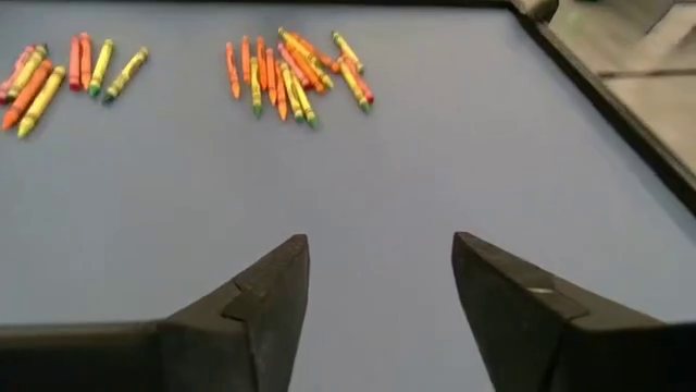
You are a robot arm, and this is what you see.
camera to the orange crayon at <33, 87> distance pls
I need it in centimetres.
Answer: That's 32.6 cm.
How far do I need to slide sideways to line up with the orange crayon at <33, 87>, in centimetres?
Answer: Close to 30.3 cm left.
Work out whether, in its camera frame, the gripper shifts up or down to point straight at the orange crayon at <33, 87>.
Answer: Direction: up.
